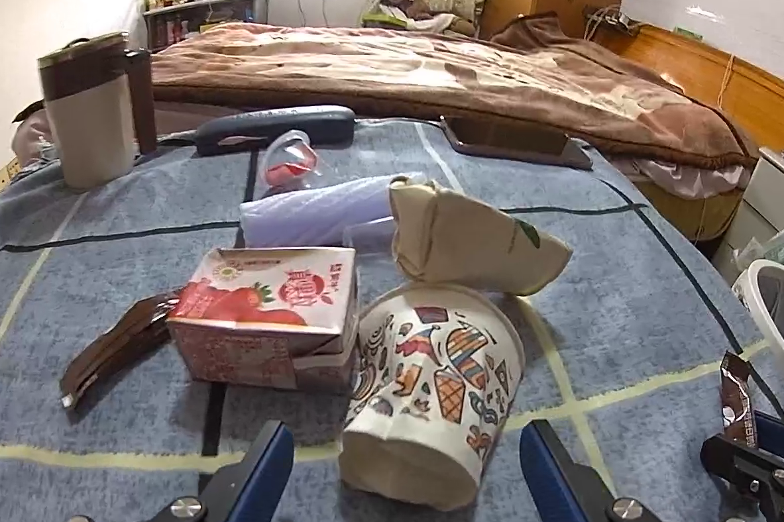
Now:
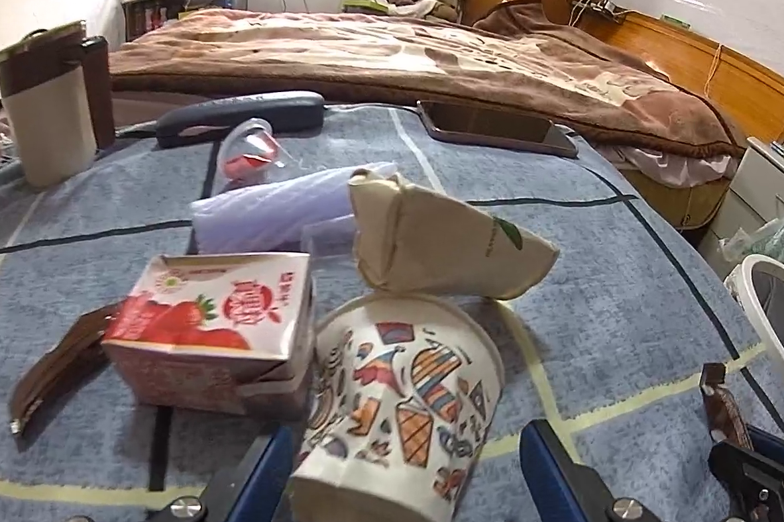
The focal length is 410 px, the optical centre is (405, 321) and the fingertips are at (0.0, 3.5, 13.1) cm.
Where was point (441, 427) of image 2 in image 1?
[472, 392]
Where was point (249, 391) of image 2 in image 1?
[303, 364]
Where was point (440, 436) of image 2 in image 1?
[471, 399]
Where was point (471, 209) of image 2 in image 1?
[496, 212]
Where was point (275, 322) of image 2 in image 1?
[328, 304]
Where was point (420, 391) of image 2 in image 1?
[454, 362]
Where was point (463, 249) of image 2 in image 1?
[488, 247]
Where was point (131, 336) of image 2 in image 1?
[195, 315]
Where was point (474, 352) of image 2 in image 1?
[499, 335]
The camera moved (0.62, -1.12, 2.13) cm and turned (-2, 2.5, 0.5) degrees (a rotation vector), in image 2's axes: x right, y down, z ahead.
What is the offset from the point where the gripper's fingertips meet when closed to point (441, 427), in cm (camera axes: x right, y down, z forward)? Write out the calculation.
Same point in image 1: (472, 392)
Lens distortion: small
Without the rotation = (472, 392) rotated by (2, -2.5, -0.5) degrees = (454, 376)
Parallax in y = 376 − 427 = -51 px
Pixels from centre = 376 − 321 = 55 px
Depth = (focal length × move down − pixels from centre × move ahead) / parallax = (410 × (-1.12) − 55 × 2.13) / (-51) = (-459.2 − 117.15) / (-51) = -576.35 / (-51) = 11.3 cm
Right of the camera = (x − centre x) × depth / focal length = (441 − 405) × 11.3 / 410 = 1.0 cm
Down from the camera = (y − centre y) × depth / focal length = (427 − 321) × 11.3 / 410 = 2.9 cm
From the fingertips = (right, down, depth) − fingertips = (1.0, 2.9, 11.3) − (0.0, 3.5, 13.1) = (1.0, -0.6, -1.8) cm
If I closed now, would that point be between the fingertips? yes
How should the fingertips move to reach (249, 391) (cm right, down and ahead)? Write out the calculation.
Same point in image 1: (303, 364)
Lens distortion: too large to triangulate
Depth by eye ≈ 12.4 cm
Right of the camera ≈ -5.0 cm
Down from the camera ≈ 2.3 cm
From the fingertips = (right, down, depth) − fingertips = (-5.0, 2.3, 12.4) − (0.0, 3.5, 13.1) = (-5.0, -1.2, -0.7) cm
If I closed now, would that point be between the fingertips? no
